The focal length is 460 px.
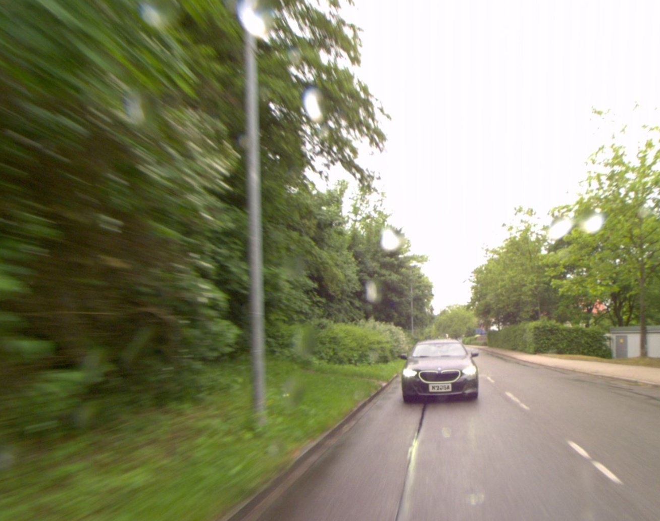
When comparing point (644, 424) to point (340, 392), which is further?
point (340, 392)

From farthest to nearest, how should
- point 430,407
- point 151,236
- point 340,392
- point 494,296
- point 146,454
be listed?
point 494,296 → point 340,392 → point 430,407 → point 146,454 → point 151,236

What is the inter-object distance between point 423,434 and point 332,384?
5431mm

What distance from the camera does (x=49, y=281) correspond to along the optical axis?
4.98 metres

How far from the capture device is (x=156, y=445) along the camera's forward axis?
6.09 metres

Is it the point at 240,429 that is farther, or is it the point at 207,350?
the point at 207,350

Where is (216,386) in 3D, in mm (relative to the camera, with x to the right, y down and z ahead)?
(-2302, 2697, 10263)

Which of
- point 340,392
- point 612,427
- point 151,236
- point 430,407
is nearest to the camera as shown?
point 151,236

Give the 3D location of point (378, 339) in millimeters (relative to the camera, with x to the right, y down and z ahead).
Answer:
(2391, 3700, 21746)

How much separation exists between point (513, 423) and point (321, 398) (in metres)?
4.44

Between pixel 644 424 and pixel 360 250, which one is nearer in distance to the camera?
pixel 644 424

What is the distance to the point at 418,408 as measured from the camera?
10.4 meters

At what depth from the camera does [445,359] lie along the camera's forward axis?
1223cm

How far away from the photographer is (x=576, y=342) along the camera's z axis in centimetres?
3159

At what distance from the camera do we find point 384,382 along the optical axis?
15.3m

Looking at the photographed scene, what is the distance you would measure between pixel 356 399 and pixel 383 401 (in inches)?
53.2

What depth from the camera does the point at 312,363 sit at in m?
17.2

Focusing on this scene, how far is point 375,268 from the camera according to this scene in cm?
3825

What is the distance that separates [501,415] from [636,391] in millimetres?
5521

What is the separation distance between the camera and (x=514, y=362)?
25302mm

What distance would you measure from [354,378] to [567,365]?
11.6 m

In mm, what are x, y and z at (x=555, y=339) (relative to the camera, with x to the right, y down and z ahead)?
(17080, 5680, 31820)

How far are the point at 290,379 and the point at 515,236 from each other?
126 ft
